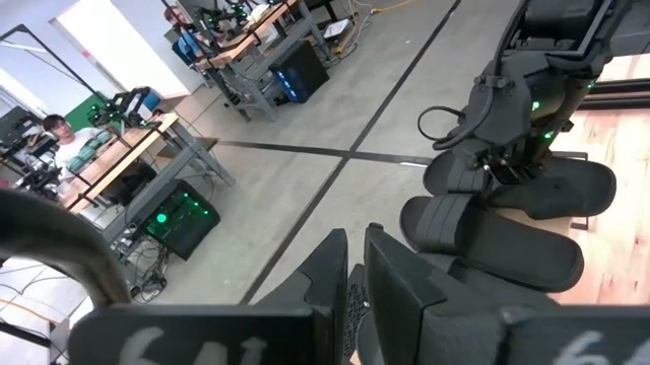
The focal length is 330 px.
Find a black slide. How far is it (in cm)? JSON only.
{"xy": [531, 257], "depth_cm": 41.2}
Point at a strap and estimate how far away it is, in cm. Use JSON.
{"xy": [439, 224], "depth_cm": 47.9}
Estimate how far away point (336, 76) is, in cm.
373.8
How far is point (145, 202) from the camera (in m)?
2.624
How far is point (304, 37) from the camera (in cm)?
400.7
